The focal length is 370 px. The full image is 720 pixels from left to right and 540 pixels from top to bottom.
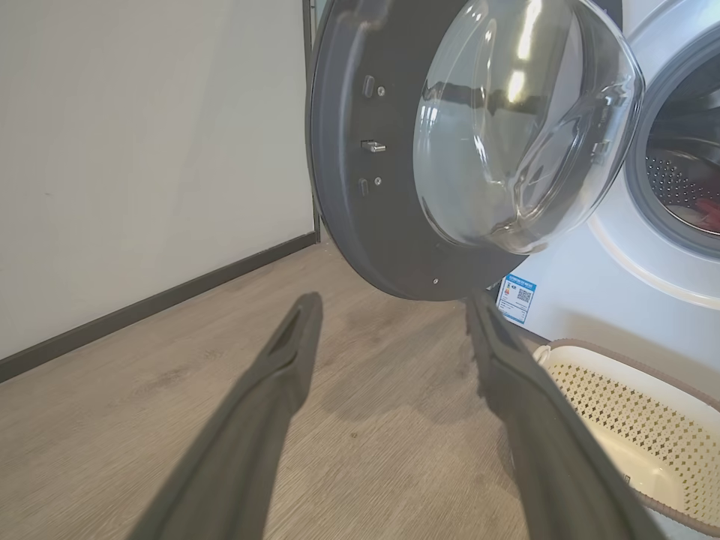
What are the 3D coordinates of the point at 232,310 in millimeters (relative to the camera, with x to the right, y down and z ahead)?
(-317, 102, 975)

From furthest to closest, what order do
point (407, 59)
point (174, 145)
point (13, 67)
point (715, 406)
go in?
1. point (174, 145)
2. point (13, 67)
3. point (715, 406)
4. point (407, 59)

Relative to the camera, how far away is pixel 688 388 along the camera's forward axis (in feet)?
1.612

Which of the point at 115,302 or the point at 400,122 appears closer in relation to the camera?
the point at 400,122

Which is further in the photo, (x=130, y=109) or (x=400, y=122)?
(x=130, y=109)

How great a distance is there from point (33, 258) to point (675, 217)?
116.1 centimetres

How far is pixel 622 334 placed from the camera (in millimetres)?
648

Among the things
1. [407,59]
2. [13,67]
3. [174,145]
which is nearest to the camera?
[407,59]

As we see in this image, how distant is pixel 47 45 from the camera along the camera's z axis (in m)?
0.640

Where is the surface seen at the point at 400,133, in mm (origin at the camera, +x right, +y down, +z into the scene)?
(36, -124, 330)

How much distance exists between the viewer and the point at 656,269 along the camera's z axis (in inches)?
22.43

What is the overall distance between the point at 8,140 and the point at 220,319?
519mm

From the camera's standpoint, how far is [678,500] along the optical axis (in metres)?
0.494

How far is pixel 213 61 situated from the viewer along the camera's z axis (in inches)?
31.49

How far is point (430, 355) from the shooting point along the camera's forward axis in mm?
799

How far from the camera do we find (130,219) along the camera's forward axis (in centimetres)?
85.6

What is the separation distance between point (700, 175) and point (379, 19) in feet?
1.770

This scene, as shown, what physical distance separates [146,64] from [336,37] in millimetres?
640

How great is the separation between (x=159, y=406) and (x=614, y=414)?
0.826 m

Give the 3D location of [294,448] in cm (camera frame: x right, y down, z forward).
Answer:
(-10.9, 29.9, 63.9)

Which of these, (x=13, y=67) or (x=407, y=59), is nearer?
(x=407, y=59)

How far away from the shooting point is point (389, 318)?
91.5 centimetres

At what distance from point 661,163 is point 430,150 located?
0.431 metres
